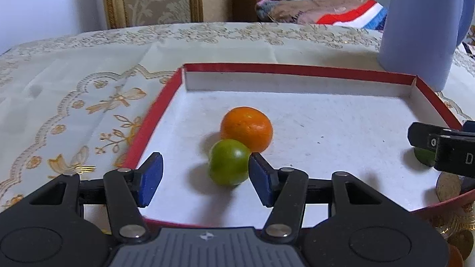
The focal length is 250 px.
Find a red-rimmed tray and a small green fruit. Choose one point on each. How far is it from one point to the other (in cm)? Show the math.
Red-rimmed tray: at (295, 70), depth ≈ 27.3 cm
Small green fruit: at (229, 167), depth ≈ 16.6 cm
Gap across the image ≈ 11.7 cm
Depth gap = 27.3 - 16.6 = 10.7 cm
Distance = √(gap across the image² + depth gap²) = √(11.7² + 10.7²) = 15.9 cm
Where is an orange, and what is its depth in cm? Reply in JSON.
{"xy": [246, 129], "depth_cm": 19.1}
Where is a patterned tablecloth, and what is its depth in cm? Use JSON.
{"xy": [42, 90], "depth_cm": 32.5}
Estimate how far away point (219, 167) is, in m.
0.168
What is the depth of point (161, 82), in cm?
32.8
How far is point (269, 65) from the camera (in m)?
0.276
